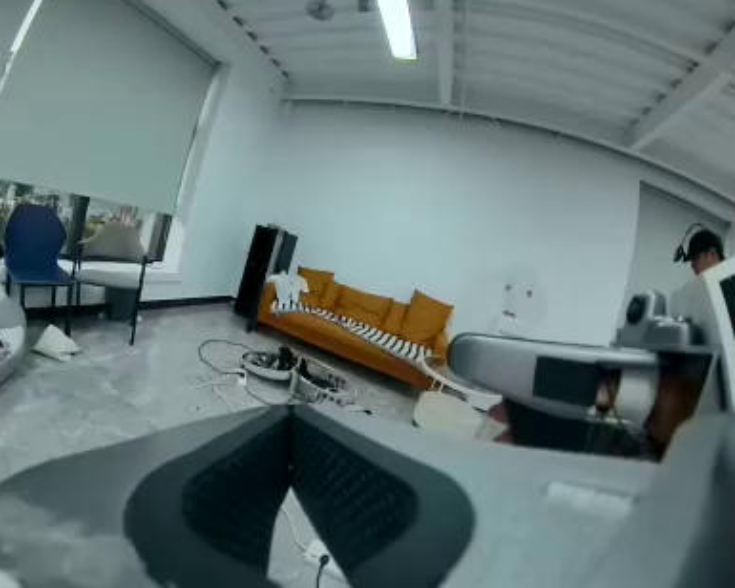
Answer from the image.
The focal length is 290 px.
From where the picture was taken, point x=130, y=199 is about 1.74m away.
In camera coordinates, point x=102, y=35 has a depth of 0.95m.
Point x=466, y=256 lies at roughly 2.80m from the camera.
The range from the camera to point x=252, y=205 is 3.09m.
